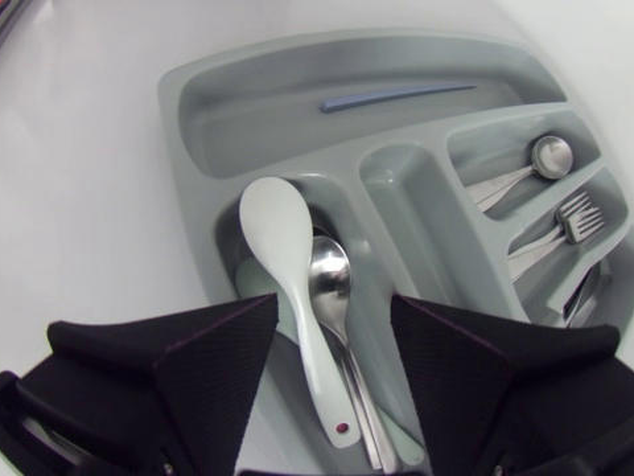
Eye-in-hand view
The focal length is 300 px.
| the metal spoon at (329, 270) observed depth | 12.1 centimetres. |
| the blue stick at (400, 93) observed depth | 20.3 centimetres. |
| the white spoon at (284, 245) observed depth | 11.5 centimetres. |
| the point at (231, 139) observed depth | 16.4 centimetres. |
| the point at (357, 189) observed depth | 12.3 centimetres. |
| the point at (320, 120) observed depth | 18.2 centimetres. |
